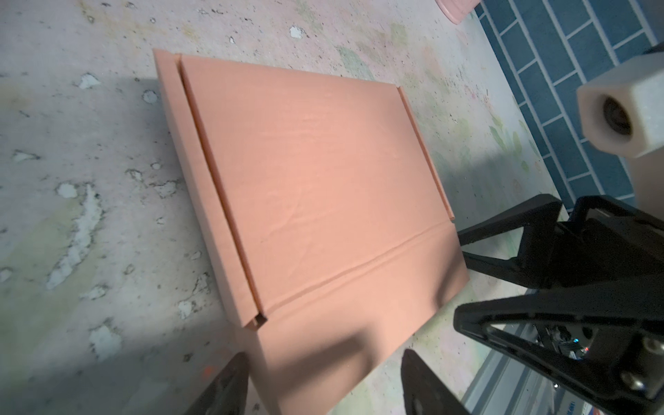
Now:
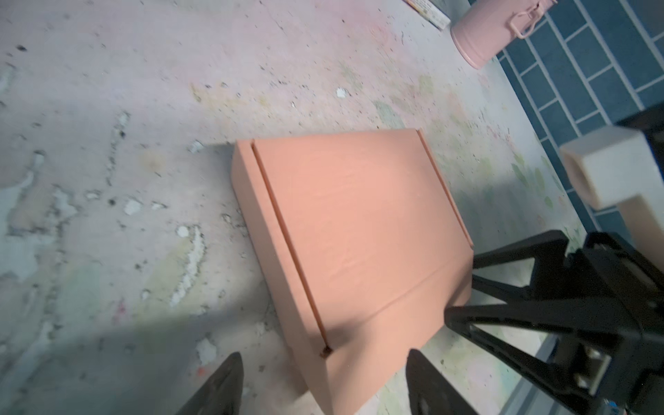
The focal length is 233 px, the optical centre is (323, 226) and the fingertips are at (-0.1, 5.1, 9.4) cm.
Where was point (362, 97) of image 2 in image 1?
[323, 40]
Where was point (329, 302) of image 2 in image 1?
[267, 261]
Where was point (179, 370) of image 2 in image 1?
[62, 369]
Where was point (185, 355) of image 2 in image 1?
[72, 349]
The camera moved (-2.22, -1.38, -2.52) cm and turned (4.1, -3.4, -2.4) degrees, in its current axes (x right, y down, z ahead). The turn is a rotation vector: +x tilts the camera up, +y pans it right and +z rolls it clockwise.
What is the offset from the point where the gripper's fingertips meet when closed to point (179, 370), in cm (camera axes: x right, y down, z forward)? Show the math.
In image 1: (62, 369)
Lens distortion: small
Without the rotation = (62, 369) rotated by (-4.1, 3.4, 2.4) degrees = (75, 372)
Shift in x = 75 - 179 = -104 px
Pixels from centre = 75 - 323 = -248 px
Depth = (focal length · move right - pixels from centre · move ahead) / shift = (233 · (-2.22) - (-248) · (-2.52)) / (-104) = (-517.26 - 624.96) / (-104) = -1142.22 / (-104) = 11.0 cm
Right of the camera ≈ -6.8 cm
Down from the camera ≈ 6.3 cm
From the fingertips = (right, down, depth) - fingertips = (-6.8, 6.3, 11.0) - (-0.1, 5.1, 9.4) = (-6.7, 1.2, 1.6) cm
Would closing now pinch that exact spot? no
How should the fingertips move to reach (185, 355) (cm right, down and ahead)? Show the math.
In image 1: (72, 349)
Lens distortion: small
Without the rotation = (72, 349) rotated by (-4.1, 3.4, 2.4) degrees = (86, 353)
Shift in x = 86 - 185 = -99 px
Pixels from centre = 86 - 323 = -237 px
Depth = (focal length · move right - pixels from centre · move ahead) / shift = (233 · (-2.22) - (-237) · (-2.52)) / (-99) = (-517.26 - 597.24) / (-99) = -1114.5 / (-99) = 11.3 cm
Right of the camera ≈ -6.7 cm
Down from the camera ≈ 5.9 cm
From the fingertips = (right, down, depth) - fingertips = (-6.7, 5.9, 11.3) - (-0.1, 5.1, 9.4) = (-6.6, 0.8, 1.9) cm
Would closing now pinch that exact spot? no
